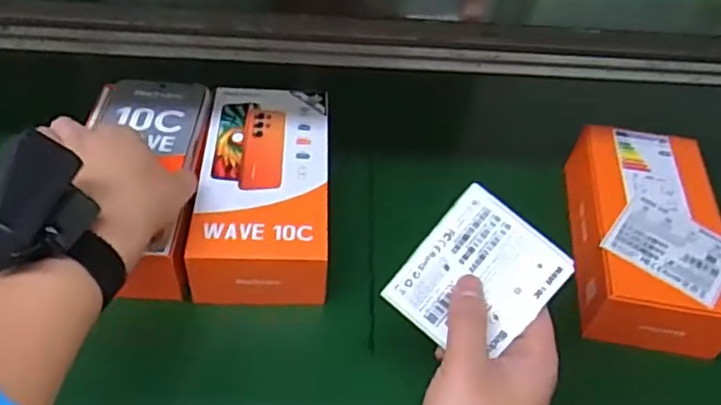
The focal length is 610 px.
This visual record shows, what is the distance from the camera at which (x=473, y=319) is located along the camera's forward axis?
1.059 ft

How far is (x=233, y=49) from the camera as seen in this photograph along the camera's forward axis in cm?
65.9

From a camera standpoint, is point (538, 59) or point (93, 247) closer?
point (93, 247)

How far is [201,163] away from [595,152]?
13.01 inches

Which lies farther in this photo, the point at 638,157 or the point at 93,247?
the point at 638,157

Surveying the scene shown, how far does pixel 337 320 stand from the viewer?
18.28 inches

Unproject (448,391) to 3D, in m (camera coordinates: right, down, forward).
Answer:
(0.043, 0.093, 0.301)

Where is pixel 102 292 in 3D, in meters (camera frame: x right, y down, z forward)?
(-0.132, 0.046, 0.313)

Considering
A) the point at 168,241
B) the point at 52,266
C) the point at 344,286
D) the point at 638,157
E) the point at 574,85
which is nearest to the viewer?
the point at 52,266

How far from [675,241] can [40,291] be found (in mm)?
426

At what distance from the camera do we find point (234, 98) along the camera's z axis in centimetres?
53.3

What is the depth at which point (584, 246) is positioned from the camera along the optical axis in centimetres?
49.4

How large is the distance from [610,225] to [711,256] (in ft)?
0.248

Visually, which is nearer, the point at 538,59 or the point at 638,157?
the point at 638,157

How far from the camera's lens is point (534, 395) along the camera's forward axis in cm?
31.3

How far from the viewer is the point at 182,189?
1.331 ft

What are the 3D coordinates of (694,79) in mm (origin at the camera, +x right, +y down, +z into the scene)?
(394, -146, 724)

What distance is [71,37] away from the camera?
65.5 centimetres

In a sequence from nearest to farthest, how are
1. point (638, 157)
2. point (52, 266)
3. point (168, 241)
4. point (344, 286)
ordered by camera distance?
point (52, 266)
point (168, 241)
point (344, 286)
point (638, 157)

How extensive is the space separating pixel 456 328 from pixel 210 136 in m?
0.274

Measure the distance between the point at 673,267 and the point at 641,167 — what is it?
0.360 feet

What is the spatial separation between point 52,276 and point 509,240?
236 millimetres

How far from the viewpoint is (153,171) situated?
15.23 inches
